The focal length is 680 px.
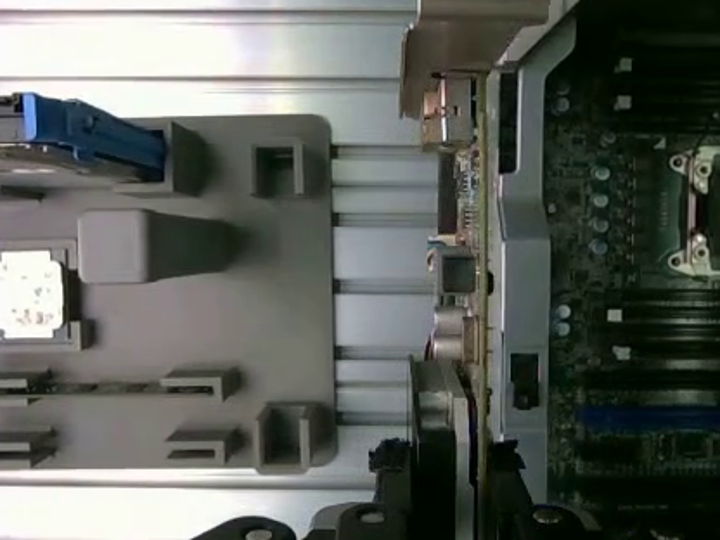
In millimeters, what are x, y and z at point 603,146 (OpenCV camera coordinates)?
(137, -70, 375)

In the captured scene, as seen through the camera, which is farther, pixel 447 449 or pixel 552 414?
pixel 552 414

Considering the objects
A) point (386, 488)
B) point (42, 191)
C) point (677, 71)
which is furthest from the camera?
point (42, 191)

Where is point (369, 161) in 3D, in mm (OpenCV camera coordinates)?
(6, -65, 409)

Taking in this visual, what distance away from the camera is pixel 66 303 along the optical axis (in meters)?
0.407

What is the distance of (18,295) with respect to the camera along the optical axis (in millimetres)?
406

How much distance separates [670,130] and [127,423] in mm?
363

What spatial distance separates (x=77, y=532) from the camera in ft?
1.436

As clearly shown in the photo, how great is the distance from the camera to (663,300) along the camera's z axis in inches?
14.80

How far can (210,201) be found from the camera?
1.348ft

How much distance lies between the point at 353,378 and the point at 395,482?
289 millimetres

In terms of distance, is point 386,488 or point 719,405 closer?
point 386,488

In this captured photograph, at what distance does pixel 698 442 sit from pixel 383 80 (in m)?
0.281

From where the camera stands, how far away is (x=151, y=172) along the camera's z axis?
0.367 metres

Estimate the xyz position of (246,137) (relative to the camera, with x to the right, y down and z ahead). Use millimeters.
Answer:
(-66, -78, 408)

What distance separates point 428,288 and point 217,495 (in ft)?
0.601

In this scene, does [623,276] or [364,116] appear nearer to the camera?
[623,276]

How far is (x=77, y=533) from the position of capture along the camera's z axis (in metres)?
0.438

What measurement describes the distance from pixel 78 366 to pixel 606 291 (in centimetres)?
31.5

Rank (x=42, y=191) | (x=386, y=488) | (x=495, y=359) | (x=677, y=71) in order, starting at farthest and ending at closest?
(x=42, y=191) → (x=677, y=71) → (x=495, y=359) → (x=386, y=488)

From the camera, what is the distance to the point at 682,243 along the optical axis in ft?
1.228

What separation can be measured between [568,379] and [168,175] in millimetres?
249

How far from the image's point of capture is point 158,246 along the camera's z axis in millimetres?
284
